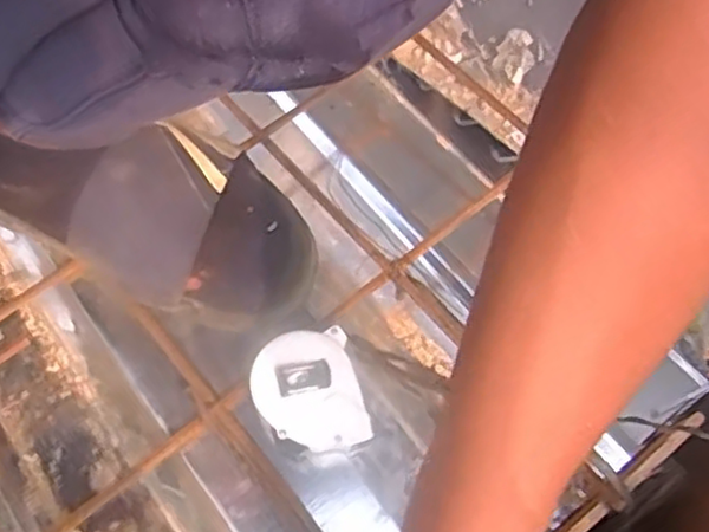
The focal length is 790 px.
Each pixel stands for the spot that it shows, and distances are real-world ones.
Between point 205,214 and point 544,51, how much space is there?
0.298 metres

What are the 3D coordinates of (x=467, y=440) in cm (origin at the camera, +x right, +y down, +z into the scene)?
(4.0, 6.2, 28.1)

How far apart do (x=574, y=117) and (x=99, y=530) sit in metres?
0.426

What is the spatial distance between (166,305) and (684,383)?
0.356 metres

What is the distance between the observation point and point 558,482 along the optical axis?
0.888ft

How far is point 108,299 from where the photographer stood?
0.531 metres

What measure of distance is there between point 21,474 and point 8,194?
19.7 centimetres

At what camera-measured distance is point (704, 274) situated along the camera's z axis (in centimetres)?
24.3

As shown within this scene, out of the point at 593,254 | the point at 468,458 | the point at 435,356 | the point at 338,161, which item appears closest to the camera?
the point at 593,254

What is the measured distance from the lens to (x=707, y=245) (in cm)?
24.0

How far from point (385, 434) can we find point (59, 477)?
0.231m

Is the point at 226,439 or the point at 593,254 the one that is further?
the point at 226,439

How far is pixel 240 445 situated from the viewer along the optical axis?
47.9 cm

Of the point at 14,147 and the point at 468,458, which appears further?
the point at 14,147

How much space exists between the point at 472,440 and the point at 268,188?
1.062ft

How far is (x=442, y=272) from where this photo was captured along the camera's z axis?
0.596 m

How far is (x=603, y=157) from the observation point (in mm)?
240

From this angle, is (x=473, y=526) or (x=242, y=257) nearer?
(x=473, y=526)

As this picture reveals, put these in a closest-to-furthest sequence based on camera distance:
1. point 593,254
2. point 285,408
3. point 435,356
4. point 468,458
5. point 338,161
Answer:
point 593,254
point 468,458
point 285,408
point 435,356
point 338,161

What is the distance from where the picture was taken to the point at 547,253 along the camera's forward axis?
260mm

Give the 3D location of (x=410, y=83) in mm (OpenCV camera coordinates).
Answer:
(47, -154, 666)

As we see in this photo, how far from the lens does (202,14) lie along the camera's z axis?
0.732 feet

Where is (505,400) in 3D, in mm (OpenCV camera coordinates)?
(52, 46, 271)
